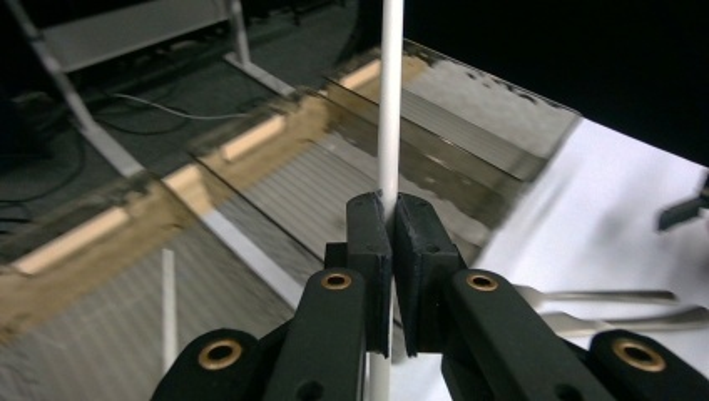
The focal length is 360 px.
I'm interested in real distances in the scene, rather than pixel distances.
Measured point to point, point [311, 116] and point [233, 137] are 10.5 cm apart.
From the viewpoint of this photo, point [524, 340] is 5.6 cm away.
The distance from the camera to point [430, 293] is 7.8 cm.
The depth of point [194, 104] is 167.3 cm.
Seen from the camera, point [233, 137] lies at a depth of 37.9 cm.
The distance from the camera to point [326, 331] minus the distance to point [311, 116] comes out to -38.5 cm.
